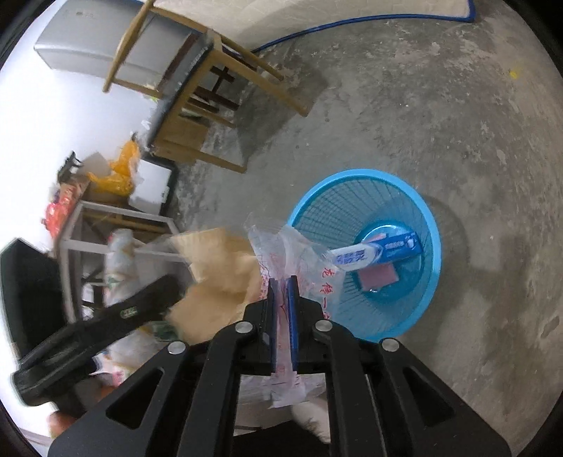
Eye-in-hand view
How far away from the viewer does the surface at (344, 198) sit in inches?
13.5 inches
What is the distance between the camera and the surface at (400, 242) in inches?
14.8 inches
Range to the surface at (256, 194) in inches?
30.3 inches
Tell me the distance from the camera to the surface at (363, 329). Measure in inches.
11.2 inches
